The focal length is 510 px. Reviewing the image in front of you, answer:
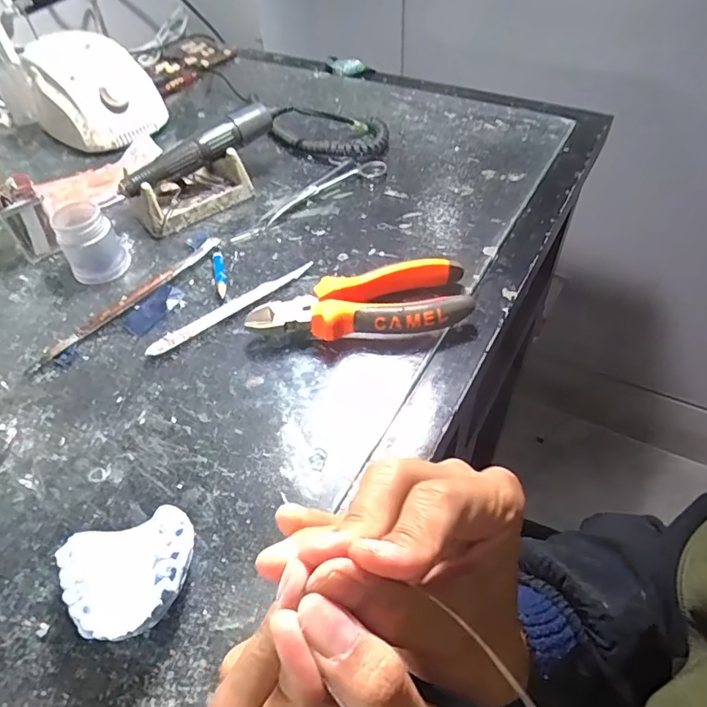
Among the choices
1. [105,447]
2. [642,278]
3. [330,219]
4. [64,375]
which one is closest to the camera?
[105,447]

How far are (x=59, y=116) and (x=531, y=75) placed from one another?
65.0 centimetres

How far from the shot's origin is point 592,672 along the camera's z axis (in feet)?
0.777

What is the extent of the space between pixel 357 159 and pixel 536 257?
0.662 ft

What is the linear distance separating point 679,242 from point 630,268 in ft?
0.267

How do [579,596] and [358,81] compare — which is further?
[358,81]

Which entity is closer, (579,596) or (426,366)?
(579,596)

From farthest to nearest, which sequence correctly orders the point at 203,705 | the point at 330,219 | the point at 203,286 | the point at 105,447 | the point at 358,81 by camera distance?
the point at 358,81 → the point at 330,219 → the point at 203,286 → the point at 105,447 → the point at 203,705

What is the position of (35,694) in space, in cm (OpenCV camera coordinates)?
(-14.1, 15.2, 22.9)

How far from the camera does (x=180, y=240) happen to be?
442 mm

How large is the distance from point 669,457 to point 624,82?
74.6 cm

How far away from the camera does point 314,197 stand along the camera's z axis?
0.464 metres

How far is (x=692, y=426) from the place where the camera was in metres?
1.019

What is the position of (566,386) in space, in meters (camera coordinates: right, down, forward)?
(0.437, 0.067, 1.059)

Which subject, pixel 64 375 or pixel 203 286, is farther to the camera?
pixel 203 286

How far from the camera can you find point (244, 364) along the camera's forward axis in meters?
0.349

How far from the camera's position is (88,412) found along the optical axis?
32.7 centimetres

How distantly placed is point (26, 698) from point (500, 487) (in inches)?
8.97

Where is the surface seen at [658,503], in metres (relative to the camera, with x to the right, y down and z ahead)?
(0.624, 0.308, 1.054)

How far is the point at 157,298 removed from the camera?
15.34 inches

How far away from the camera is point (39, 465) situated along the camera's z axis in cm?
30.3

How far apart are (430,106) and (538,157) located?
14.5 centimetres

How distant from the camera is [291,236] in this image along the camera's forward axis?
0.434m
